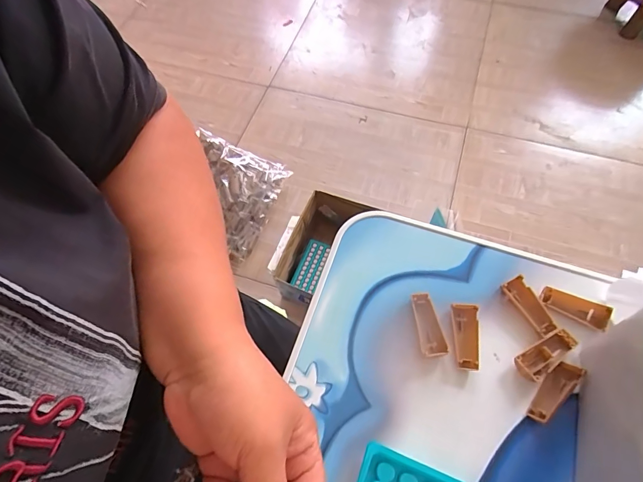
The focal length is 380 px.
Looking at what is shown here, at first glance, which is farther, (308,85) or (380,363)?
(308,85)

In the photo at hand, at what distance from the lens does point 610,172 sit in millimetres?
1020

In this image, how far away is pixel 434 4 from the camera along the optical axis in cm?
136.8

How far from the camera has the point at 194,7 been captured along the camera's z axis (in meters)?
1.364

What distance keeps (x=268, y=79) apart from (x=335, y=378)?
109.0 centimetres

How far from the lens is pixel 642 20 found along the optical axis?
4.100 ft

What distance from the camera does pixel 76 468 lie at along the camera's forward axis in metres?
0.185

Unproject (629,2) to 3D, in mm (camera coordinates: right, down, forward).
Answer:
(1022, -791, 1262)

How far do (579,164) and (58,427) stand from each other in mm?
1228

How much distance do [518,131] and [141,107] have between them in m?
1.097

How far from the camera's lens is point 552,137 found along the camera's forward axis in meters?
1.085

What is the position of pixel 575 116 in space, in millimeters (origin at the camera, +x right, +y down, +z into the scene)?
(733, -360, 1099)

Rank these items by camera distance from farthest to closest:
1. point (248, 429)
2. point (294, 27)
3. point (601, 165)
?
point (294, 27) → point (601, 165) → point (248, 429)

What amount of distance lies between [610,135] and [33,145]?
4.412ft

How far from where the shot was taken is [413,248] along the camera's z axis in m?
0.336

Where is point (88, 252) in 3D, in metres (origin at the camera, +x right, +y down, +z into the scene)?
(-0.119, 0.006, 0.194)

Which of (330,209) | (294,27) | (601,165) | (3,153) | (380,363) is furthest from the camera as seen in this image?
(294,27)

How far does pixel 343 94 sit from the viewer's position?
3.786 feet

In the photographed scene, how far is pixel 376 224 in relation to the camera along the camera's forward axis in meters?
0.345

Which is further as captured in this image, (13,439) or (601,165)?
(601,165)

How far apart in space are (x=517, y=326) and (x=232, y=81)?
3.696 feet

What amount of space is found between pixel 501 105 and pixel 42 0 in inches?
47.17

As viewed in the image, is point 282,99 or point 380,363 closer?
point 380,363
